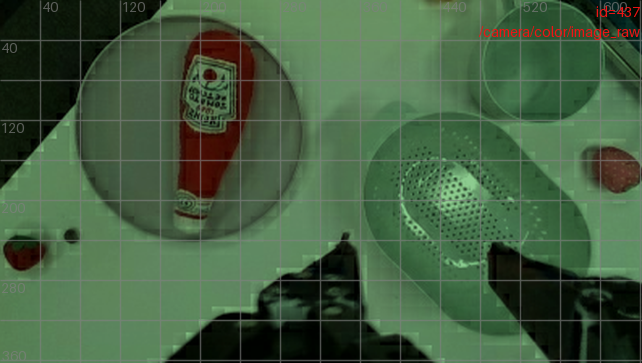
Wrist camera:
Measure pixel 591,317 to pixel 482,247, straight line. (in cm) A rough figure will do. 46 cm.
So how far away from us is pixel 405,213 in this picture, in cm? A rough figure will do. 56 cm.
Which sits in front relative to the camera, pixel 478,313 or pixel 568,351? Pixel 568,351.
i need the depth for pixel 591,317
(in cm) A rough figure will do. 12 cm.
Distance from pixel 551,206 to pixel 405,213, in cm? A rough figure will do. 15 cm.
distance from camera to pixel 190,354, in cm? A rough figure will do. 9 cm.
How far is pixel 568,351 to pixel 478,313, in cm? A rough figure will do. 43 cm.
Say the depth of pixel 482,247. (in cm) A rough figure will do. 56 cm.
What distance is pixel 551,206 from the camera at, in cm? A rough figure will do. 52 cm.
